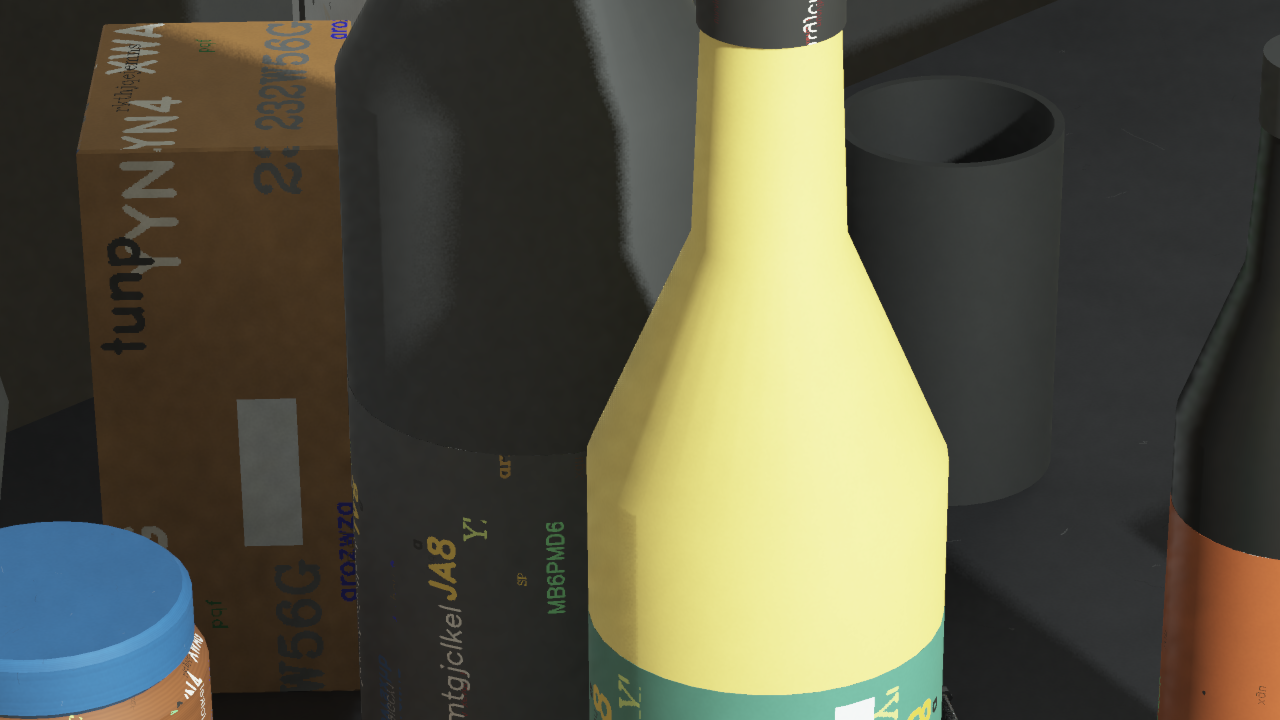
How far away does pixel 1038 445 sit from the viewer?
1.255 m

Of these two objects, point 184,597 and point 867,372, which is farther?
point 184,597

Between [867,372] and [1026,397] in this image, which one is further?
[1026,397]

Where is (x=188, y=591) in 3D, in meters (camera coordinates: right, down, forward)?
(-0.101, 0.052, 0.945)

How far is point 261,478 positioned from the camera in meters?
1.124

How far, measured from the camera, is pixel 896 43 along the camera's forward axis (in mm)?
1828

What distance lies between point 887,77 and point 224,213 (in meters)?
0.493

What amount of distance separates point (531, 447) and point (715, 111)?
0.136m

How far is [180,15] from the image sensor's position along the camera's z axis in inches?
60.20

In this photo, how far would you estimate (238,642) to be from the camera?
45.14 inches

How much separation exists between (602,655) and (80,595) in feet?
0.422

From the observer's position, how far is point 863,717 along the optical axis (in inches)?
34.44

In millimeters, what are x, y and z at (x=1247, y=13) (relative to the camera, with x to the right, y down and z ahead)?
(229, -131, 1588)

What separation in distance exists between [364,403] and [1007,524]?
1.050 feet

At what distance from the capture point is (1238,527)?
38.84 inches

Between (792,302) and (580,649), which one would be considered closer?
(792,302)

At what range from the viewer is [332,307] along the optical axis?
1102 millimetres
